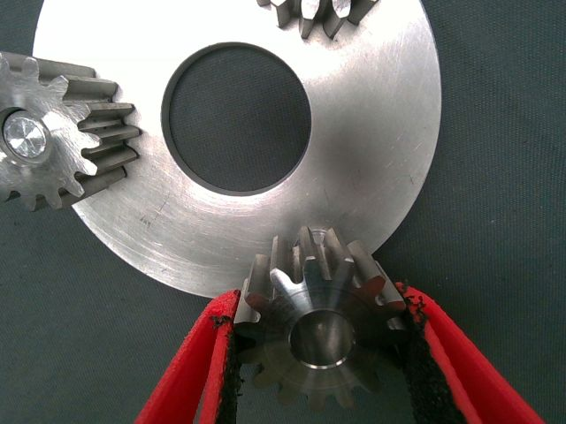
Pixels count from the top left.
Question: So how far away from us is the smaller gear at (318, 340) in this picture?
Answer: 0.08 metres

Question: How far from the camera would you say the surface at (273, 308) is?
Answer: 0.08 metres

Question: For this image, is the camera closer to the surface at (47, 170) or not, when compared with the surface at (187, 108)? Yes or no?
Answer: yes

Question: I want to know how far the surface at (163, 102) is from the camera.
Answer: 0.12 metres

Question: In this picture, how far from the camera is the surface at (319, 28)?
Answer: 0.11 metres

